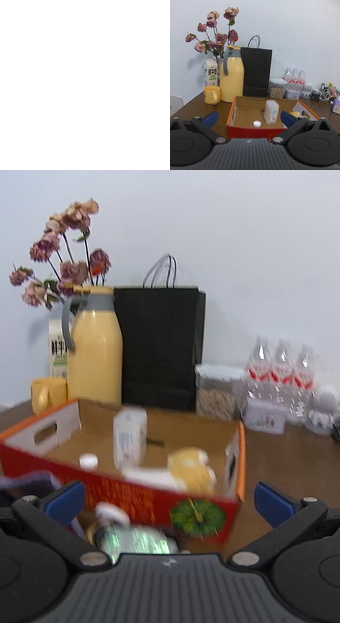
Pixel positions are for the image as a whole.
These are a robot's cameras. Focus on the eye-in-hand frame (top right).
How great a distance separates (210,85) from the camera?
0.60m

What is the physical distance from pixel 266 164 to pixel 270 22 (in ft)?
2.77

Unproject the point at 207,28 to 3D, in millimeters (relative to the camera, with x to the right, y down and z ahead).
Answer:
(-400, -491, 661)

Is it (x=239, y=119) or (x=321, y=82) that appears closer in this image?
(x=239, y=119)

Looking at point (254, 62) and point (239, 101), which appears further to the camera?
point (254, 62)

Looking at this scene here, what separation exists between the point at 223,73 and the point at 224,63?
0.07m

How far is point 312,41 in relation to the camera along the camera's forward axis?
27.77 inches

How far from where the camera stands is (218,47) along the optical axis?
53.7 centimetres

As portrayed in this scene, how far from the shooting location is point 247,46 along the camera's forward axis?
71.7 centimetres

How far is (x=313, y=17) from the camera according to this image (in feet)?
2.10

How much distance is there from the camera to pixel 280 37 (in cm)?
70.3

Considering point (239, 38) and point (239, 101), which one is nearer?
point (239, 101)

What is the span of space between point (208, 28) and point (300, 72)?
0.87 m

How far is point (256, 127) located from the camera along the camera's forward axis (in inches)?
14.04

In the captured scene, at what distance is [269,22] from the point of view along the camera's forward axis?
0.67 meters

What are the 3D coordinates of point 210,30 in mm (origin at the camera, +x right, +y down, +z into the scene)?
(-368, -461, 669)

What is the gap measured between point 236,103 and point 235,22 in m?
0.63
